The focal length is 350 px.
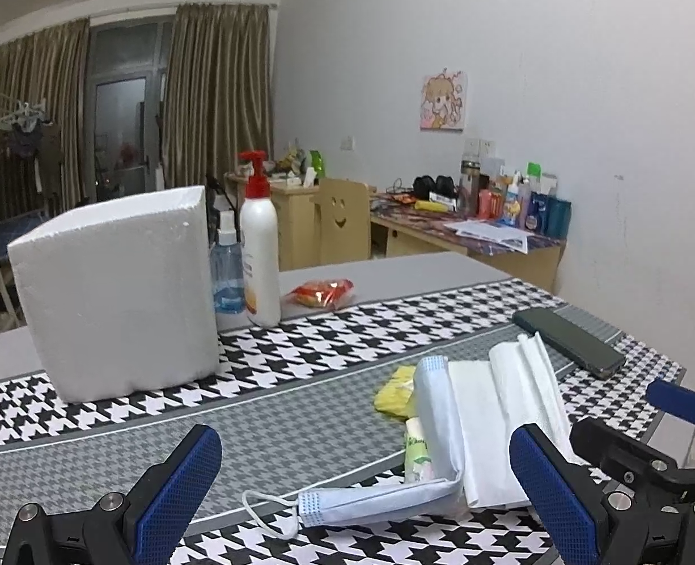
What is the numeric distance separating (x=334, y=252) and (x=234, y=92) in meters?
2.880

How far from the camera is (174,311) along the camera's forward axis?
254 mm

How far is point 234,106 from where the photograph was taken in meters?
3.244

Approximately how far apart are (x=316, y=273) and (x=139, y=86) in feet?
12.257

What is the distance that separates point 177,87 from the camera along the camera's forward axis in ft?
9.400

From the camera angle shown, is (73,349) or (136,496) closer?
(136,496)

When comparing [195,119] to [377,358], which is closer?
[377,358]

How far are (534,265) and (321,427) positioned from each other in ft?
3.187

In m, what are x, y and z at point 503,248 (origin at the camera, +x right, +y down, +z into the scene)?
(0.398, -0.096, 0.836)

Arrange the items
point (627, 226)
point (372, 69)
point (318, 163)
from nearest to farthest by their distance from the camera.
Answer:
point (627, 226), point (372, 69), point (318, 163)

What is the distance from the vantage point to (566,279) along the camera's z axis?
1099 mm

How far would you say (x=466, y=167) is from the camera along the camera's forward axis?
3.972ft

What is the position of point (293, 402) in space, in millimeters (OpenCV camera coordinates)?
(-46, 98, 274)

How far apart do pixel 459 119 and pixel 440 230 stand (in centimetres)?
80.4

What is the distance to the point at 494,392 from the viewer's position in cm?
19.8

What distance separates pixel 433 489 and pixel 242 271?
338 millimetres

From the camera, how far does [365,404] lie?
27.6 cm

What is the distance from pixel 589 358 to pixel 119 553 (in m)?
0.432

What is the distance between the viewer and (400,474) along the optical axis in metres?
0.206

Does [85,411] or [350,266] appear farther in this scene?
[350,266]

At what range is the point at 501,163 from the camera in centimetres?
125.7

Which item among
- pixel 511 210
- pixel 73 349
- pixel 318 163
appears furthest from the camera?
pixel 318 163

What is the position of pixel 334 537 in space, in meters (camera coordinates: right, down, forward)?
(-0.009, 0.144, 0.160)
